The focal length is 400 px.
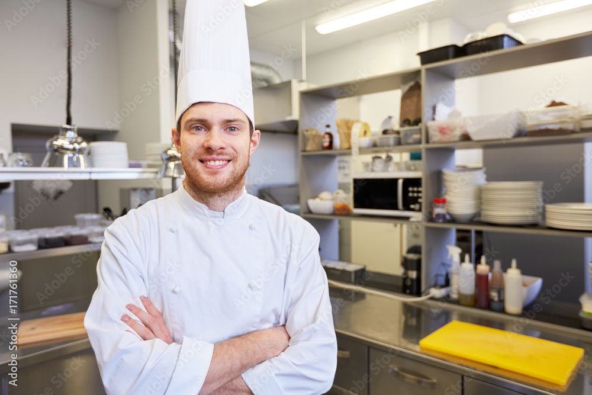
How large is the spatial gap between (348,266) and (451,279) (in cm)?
73

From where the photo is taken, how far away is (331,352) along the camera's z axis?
1210mm

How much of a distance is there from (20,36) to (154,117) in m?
1.22

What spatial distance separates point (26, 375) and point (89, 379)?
256 mm

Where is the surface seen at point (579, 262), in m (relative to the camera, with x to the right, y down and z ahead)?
(2.18, 0.50, 3.08)

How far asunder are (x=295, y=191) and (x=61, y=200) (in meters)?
2.24

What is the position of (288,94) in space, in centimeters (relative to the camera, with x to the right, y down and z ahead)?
(-7, -87, 340)

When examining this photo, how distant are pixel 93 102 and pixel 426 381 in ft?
11.7

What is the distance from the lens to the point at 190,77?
124 cm

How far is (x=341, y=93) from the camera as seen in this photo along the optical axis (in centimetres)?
275

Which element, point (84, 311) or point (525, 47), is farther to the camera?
point (84, 311)

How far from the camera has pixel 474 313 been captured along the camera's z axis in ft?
6.56

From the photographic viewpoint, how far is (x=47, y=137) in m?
3.73

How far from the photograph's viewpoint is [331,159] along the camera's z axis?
2967mm

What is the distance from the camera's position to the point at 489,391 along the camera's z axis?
1454 millimetres

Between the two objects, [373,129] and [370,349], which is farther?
[373,129]

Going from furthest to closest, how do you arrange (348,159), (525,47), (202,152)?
1. (348,159)
2. (525,47)
3. (202,152)

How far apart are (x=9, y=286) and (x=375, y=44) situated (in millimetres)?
4344

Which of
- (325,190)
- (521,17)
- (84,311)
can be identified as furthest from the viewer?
(521,17)

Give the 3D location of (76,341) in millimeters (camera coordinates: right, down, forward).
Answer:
(-956, 628, 1742)

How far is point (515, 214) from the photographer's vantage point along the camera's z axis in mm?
1889

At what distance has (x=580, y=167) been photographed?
3.02 m
